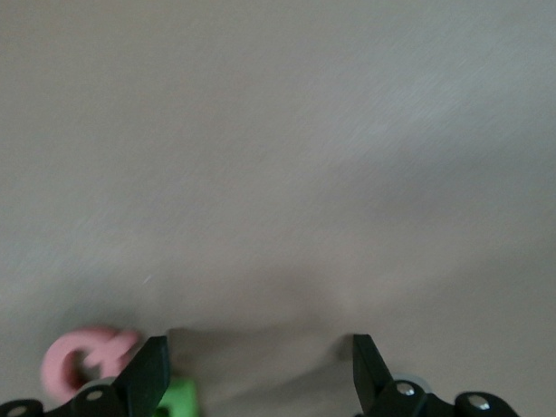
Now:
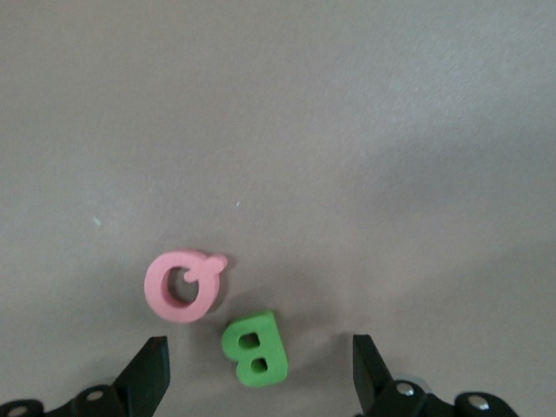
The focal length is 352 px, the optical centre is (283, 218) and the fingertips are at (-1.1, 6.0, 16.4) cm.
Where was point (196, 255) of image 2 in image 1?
[101, 335]
